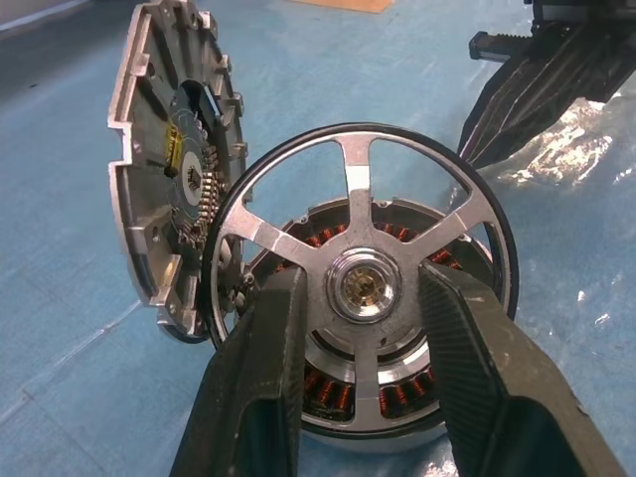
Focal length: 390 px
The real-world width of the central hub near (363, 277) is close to 0.018m.
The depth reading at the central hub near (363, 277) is 0.097m.
